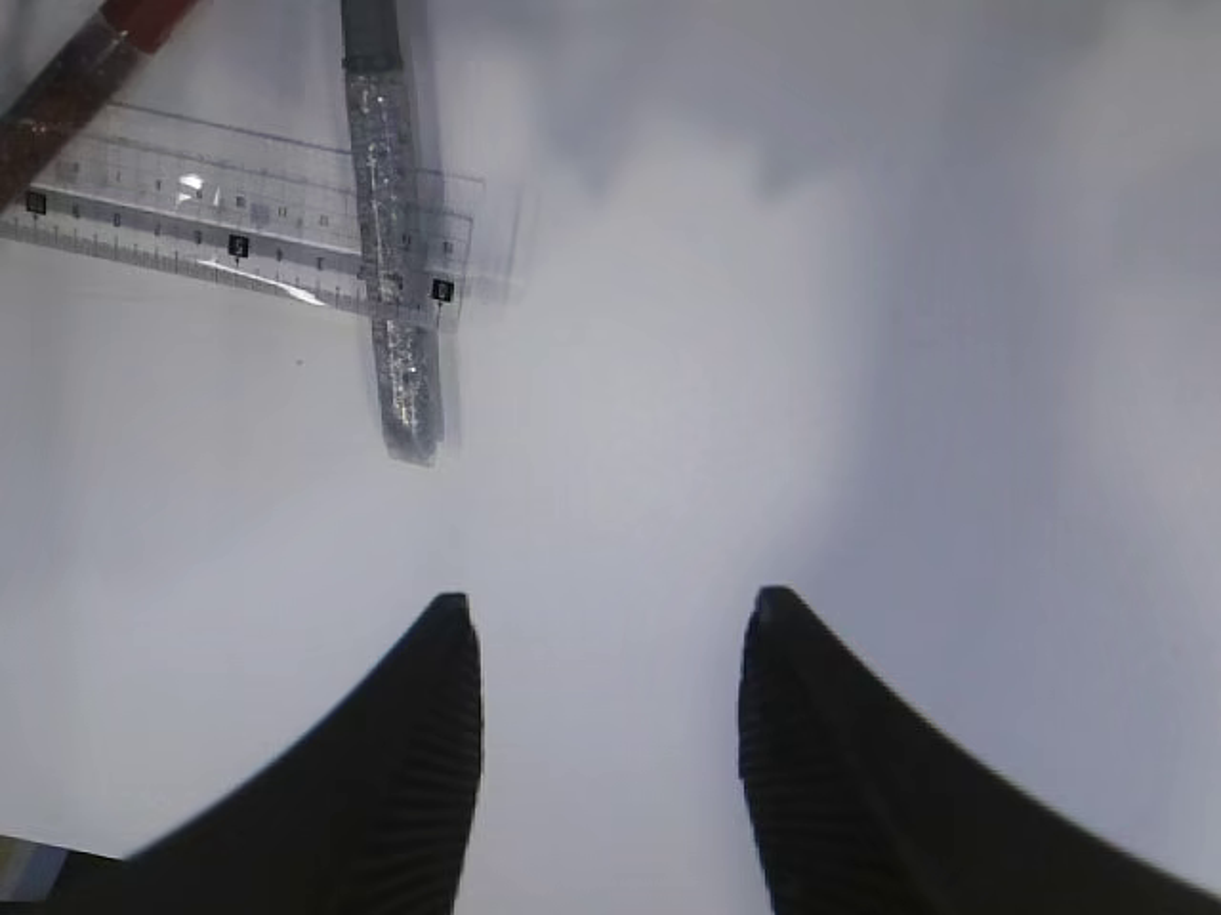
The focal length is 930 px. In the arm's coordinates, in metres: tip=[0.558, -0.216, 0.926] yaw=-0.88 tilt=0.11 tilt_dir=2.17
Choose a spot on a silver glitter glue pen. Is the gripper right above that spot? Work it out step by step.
Silver glitter glue pen: pixel (378, 119)
Going straight down, the gripper lands at: (652, 318)
Gap right in the image ≈ -0.064 m
Gap up in the image ≈ 0.048 m
Image right, in the arm's axes = (cos(yaw), sin(yaw)) = (cos(-0.88), sin(-0.88)) = (0.637, -0.771)
Image up, in the arm's axes = (-sin(yaw), cos(yaw)) = (0.771, 0.637)
Move = gap right × image right + gap up × image up = -0.064 × (0.637, -0.771) + 0.048 × (0.771, 0.637) = (-0.004, 0.080) m
Goal = tip + move = (0.558, -0.216) + (-0.004, 0.080) = (0.554, -0.136) m
Length of the move = √((-0.004)² + 0.080²) = 0.080 m
Lined up (within 0.02 m)? 0.080 ≥ 0.02, so no
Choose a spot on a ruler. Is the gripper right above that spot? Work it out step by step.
Ruler: pixel (176, 195)
Going straight down, the gripper lands at: (652, 318)
Gap right in the image ≈ -0.119 m
Gap up in the image ≈ 0.028 m
Image right, in the arm's axes = (cos(yaw), sin(yaw)) = (cos(-0.88), sin(-0.88)) = (0.637, -0.771)
Image up, in the arm's axes = (-sin(yaw), cos(yaw)) = (0.771, 0.637)
Move = gap right × image right + gap up × image up = -0.119 × (0.637, -0.771) + 0.028 × (0.771, 0.637) = (-0.054, 0.110) m
Goal = tip + move = (0.558, -0.216) + (-0.054, 0.110) = (0.504, -0.106) m
Length of the move = √((-0.054)² + 0.110²) = 0.123 m
Lined up (within 0.02 m)? 0.123 ≥ 0.02, so no
